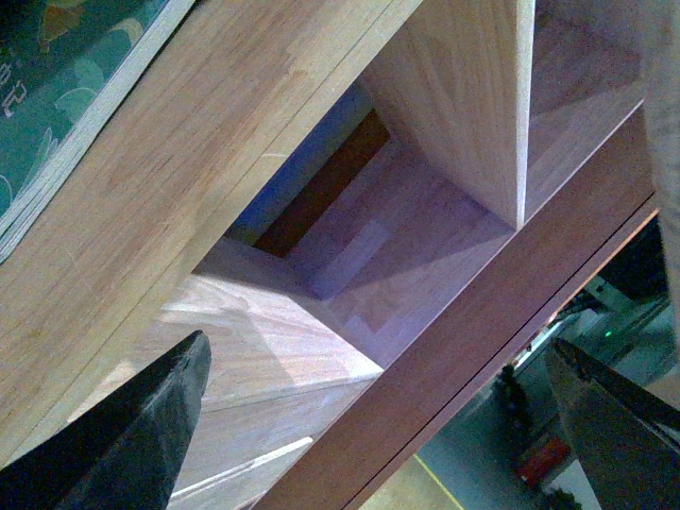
The surface at <150, 209> appears at a camera distance of 6.6 inches.
Depth comparison of the surface at <231, 64> and the surface at <564, 230>: the farther is the surface at <564, 230>.
The depth at the surface at <469, 188> is 25.4 inches.
The depth at the surface at <478, 142> is 17.8 inches.
